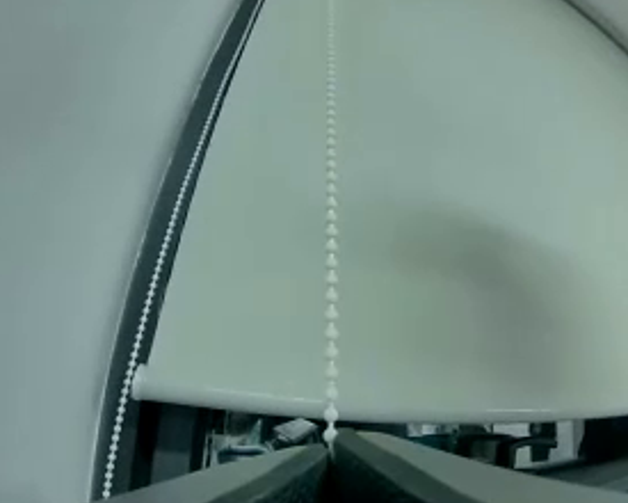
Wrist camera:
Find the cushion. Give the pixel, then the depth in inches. no cushion visible
At which pixel can you see a blind, and how far away, in inches? <503, 218>, 13.3 in
